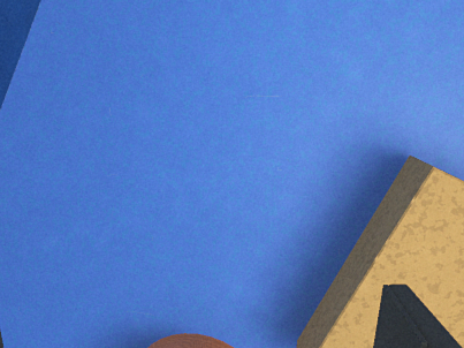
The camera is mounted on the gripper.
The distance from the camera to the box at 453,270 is 19 cm.
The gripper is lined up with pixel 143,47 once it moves 4 cm left and 7 cm up.
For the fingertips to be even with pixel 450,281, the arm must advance 7 cm.
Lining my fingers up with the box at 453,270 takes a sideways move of 11 cm right.
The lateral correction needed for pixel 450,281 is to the right.
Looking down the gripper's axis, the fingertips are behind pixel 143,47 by 17 cm.
